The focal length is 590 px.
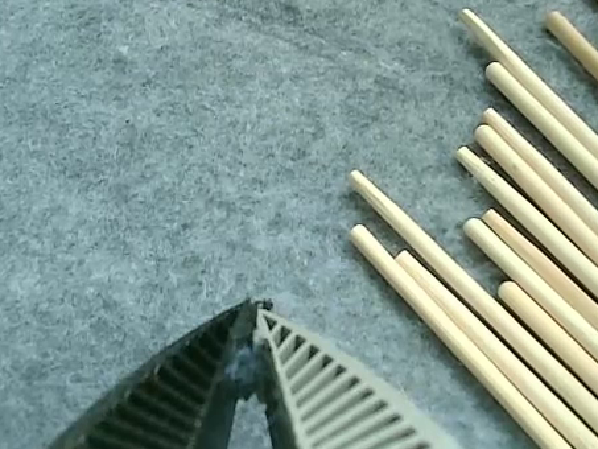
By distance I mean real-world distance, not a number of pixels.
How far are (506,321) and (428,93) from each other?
7.5 cm

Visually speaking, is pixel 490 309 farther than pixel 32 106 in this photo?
No

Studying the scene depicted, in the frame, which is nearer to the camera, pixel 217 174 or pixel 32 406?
pixel 32 406

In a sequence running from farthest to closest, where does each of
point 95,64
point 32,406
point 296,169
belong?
point 95,64
point 296,169
point 32,406

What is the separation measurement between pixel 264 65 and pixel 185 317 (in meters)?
0.09

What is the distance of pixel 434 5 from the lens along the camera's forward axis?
201mm

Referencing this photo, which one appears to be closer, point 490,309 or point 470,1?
point 490,309

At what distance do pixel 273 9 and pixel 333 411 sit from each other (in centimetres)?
15.1

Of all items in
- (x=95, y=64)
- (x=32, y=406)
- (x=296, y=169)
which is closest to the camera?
(x=32, y=406)

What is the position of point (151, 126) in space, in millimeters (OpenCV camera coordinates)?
(-47, -31, 190)

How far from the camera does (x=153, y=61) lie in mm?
201

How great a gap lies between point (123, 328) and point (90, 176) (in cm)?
5.1

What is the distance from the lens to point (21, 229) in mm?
178

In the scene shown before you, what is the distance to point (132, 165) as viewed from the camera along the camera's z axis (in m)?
0.18

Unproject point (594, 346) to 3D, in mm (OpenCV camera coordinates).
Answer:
(75, 31, 153)

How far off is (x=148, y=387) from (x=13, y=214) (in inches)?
4.08

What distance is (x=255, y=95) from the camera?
19.2 cm

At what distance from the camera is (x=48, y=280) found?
0.17 metres

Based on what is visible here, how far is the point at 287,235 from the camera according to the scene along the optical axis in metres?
0.17

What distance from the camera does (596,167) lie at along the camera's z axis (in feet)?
0.56

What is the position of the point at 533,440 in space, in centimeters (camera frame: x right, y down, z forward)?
(5.7, 5.3, 14.7)

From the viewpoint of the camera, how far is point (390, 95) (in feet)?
0.62
